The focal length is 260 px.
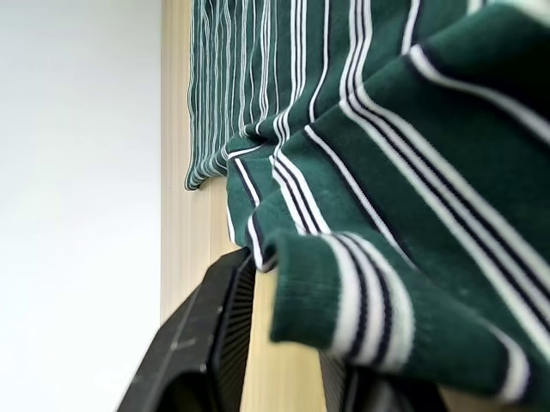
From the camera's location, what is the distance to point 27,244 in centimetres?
50.0

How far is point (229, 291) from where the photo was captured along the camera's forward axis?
2.63 inches

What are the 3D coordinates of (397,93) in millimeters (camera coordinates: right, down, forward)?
(30, -33, 66)

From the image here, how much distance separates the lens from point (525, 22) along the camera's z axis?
0.043 m

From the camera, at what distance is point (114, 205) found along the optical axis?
1.911 feet

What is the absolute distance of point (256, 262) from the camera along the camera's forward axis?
85 mm

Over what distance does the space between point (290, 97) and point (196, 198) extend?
235 millimetres

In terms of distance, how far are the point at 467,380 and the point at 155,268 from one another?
67.5cm

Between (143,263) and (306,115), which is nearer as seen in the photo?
(306,115)

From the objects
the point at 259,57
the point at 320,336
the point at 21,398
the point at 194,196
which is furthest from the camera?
the point at 21,398

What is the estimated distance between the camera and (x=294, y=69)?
0.124m

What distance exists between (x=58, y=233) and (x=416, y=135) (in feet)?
2.194

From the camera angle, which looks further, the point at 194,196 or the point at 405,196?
the point at 194,196

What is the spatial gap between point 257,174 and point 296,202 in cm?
3.7

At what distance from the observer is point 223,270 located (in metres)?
0.075

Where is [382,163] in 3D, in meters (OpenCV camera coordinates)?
(0.030, -0.017, 0.073)

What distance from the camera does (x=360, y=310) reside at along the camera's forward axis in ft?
0.172

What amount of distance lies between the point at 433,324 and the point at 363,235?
1.04 inches

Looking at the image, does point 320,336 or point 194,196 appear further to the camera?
point 194,196

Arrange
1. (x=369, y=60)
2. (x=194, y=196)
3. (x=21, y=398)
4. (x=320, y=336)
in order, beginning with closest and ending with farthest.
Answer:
(x=320, y=336)
(x=369, y=60)
(x=194, y=196)
(x=21, y=398)

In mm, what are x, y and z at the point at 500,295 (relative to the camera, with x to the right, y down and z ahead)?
(47, 15, 55)

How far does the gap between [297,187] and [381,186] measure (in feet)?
0.091

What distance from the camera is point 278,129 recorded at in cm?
11.6
